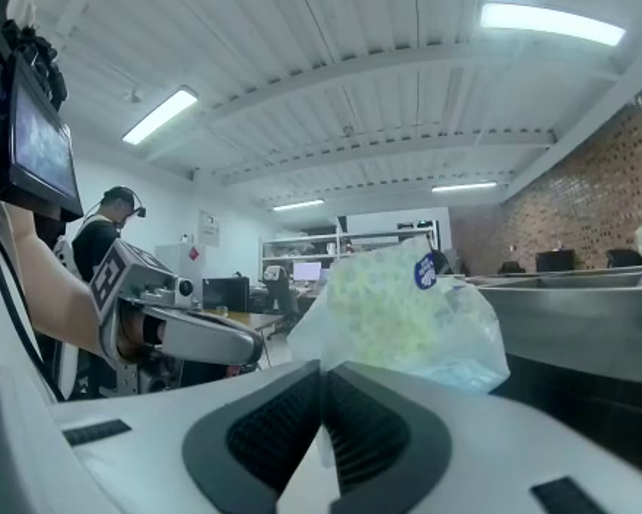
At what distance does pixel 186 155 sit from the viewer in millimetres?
2810

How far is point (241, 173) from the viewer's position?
357.7cm

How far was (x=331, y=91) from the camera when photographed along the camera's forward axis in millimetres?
1834

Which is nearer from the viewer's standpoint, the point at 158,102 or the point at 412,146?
the point at 158,102

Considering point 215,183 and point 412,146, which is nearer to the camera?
point 412,146

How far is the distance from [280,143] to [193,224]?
1.858 metres

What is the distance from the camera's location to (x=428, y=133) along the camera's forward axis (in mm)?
2453

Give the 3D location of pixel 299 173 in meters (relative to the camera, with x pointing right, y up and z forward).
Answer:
(-0.363, 1.410, 3.521)

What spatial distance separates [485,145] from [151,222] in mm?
4695

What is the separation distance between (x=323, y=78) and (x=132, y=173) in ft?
8.980

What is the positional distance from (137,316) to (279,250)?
4.210 metres

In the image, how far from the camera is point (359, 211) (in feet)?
13.301

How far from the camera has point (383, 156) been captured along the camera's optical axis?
2769 mm

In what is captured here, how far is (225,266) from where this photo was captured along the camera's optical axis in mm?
3692

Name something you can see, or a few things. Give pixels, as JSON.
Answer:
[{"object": "bag", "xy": [397, 304]}]

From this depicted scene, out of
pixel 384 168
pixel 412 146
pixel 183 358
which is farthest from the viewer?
pixel 384 168

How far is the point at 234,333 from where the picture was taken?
166 millimetres

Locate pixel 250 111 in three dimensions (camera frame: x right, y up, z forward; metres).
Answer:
(-0.699, 1.398, 1.829)
